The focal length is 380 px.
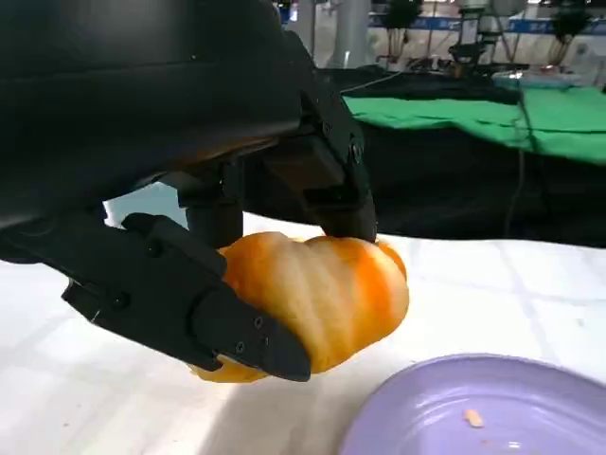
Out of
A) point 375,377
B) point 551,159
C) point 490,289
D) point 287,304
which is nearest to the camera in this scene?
point 287,304

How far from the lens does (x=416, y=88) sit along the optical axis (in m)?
0.803

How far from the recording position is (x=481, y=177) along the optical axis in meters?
0.570

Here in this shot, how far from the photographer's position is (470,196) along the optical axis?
0.581 meters

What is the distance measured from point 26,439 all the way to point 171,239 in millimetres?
189

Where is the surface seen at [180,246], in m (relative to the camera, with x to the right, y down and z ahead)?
(-0.030, 0.004, 0.087)

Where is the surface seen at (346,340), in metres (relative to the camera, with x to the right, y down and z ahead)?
(0.013, 0.037, 0.124)

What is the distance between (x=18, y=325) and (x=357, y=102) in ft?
1.940

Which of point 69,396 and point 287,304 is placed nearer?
point 287,304

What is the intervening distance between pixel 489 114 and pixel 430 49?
362.2 centimetres

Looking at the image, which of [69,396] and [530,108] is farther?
[530,108]

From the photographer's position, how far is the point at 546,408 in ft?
0.666

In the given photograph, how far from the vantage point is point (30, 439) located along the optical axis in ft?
0.629

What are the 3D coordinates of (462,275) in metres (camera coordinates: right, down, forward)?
(0.147, 0.044, 0.353)

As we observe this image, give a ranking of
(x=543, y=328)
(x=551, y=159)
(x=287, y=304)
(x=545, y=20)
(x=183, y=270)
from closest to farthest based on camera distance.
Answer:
(x=183, y=270), (x=287, y=304), (x=543, y=328), (x=551, y=159), (x=545, y=20)

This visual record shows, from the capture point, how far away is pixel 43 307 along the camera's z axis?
0.288 m

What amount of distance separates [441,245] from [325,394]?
242mm

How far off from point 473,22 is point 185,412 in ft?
3.201

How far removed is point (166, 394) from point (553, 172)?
22.84 inches

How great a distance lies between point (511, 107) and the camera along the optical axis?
705 mm

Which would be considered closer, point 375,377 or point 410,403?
point 410,403

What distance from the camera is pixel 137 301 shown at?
7.9cm

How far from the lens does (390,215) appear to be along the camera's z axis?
607mm
